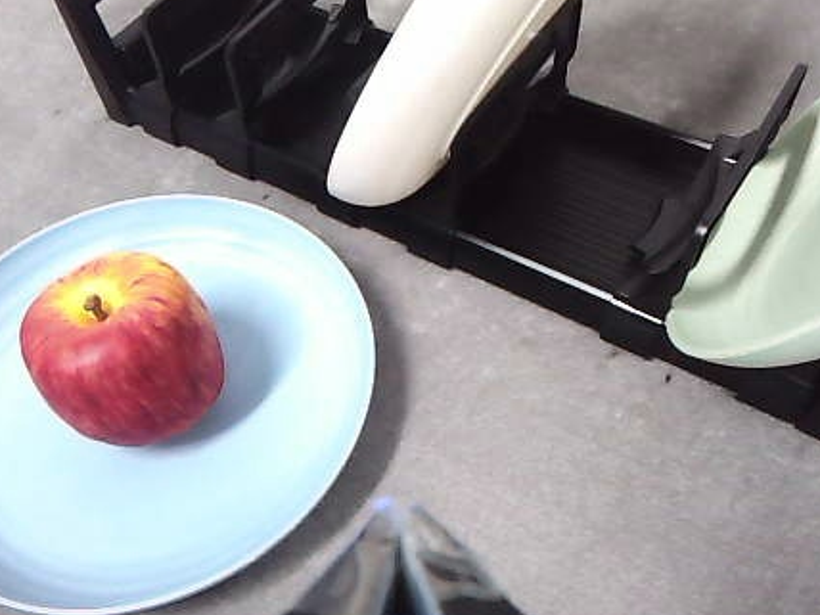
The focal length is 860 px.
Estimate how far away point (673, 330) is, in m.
0.33
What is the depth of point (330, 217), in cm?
42.7
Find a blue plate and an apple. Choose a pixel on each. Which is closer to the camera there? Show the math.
Blue plate: pixel (46, 520), depth ~ 34.2 cm
Apple: pixel (119, 340), depth ~ 30.8 cm
Compare the depths: 30.8 < 34.2
Closer: apple
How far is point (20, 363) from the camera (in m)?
0.38
